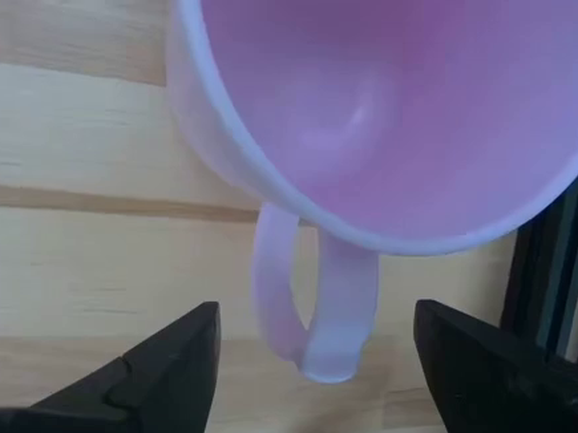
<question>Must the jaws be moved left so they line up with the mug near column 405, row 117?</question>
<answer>No.</answer>
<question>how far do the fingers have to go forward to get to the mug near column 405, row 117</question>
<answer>Still 58 millimetres.</answer>
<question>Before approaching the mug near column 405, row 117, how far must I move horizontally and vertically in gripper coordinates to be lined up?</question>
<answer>Shift 34 millimetres to the right and 44 millimetres up.</answer>
